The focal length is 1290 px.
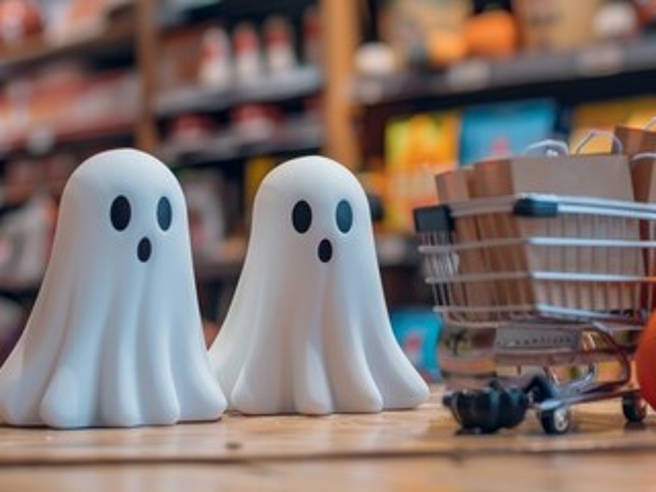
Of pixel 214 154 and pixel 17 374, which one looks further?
pixel 214 154

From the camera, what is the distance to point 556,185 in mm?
964

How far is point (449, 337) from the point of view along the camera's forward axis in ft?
3.69

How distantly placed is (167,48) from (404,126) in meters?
1.02

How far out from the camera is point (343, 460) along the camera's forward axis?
72 cm

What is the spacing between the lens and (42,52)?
14.5 feet

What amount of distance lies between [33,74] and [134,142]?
79 centimetres

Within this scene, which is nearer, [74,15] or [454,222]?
[454,222]

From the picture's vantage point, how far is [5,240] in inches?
181

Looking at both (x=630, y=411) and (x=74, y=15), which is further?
(x=74, y=15)

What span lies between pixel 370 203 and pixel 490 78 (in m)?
1.80

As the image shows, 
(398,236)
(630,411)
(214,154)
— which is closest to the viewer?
(630,411)

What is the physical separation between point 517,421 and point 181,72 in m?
3.10

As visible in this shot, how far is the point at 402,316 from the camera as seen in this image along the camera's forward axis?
10.1ft

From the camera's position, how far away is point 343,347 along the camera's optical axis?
1092mm

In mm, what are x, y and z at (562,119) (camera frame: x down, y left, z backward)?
(-293, -545, -2972)

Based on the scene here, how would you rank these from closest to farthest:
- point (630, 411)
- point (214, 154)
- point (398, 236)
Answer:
point (630, 411) < point (398, 236) < point (214, 154)

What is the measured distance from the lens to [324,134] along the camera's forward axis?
3.31 metres

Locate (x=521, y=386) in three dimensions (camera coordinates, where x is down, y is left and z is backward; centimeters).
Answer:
(10, -14, -92)

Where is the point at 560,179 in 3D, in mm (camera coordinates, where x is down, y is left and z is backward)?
(-50, -176, -965)

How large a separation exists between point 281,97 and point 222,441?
9.09ft

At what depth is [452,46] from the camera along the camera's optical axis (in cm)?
301

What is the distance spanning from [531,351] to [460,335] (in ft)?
0.59
